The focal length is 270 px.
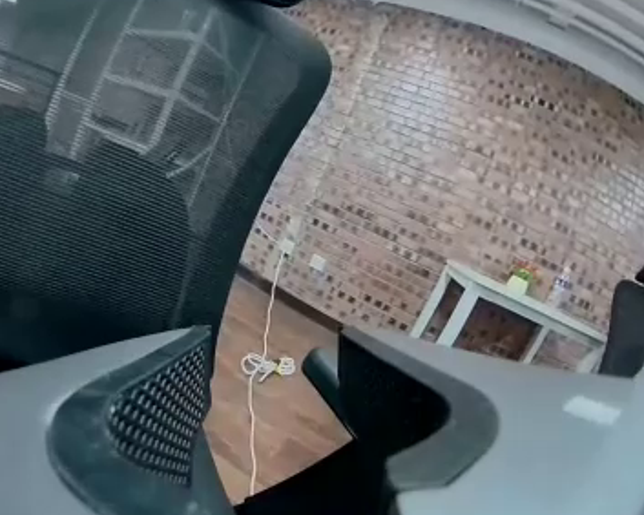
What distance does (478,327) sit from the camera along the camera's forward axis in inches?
63.79

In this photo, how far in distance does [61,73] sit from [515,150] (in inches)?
80.00

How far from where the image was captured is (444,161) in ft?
5.21

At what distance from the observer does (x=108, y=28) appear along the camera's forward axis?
0.16 meters

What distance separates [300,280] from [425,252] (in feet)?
2.67

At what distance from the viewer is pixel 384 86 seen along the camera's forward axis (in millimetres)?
1597

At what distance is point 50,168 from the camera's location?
17.2cm

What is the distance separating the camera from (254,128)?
31.0 cm

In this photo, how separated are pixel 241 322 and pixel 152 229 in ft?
4.10

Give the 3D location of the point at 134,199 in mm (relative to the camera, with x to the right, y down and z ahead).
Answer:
(-194, -54, 240)

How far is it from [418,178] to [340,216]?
0.54 m

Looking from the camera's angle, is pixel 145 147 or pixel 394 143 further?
pixel 394 143

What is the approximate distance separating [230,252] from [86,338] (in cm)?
19.9

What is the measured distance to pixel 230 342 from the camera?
122.5 cm

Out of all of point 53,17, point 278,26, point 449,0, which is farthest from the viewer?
point 449,0

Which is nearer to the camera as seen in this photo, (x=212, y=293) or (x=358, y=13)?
(x=212, y=293)

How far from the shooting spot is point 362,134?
5.484 feet

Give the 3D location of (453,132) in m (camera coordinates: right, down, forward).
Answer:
(0.843, -0.737, 1.553)

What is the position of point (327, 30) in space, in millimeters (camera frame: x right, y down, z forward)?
(102, -1647, 1607)

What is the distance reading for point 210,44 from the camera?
9.59 inches

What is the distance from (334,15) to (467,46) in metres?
0.99

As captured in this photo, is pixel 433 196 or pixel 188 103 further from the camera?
pixel 433 196

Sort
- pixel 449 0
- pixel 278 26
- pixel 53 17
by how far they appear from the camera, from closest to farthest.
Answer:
pixel 53 17 → pixel 278 26 → pixel 449 0
